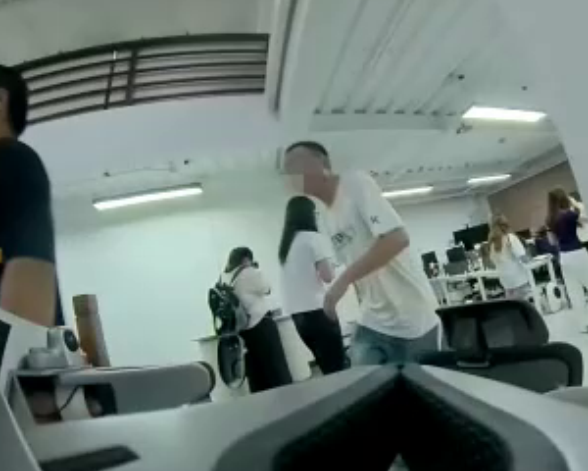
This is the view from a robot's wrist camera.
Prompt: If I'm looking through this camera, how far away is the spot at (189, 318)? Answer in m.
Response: 3.581

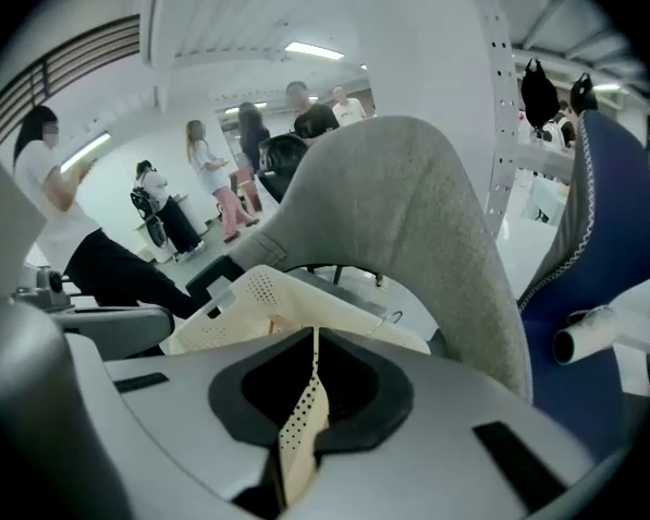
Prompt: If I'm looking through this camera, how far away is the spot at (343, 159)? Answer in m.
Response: 0.248

